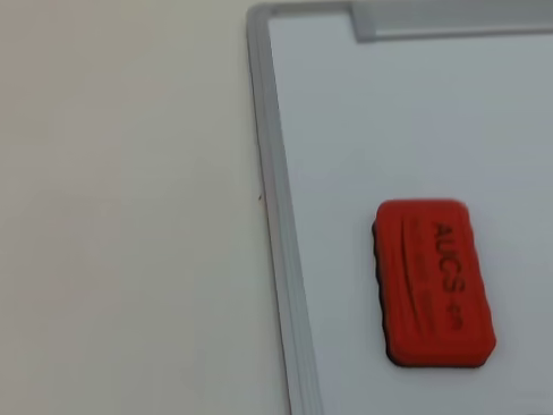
Find the depth of the eraser at (436, 311). [m]
0.390 meters
Tell me how wide the eraser at (436, 311) is. [m]
0.059 meters
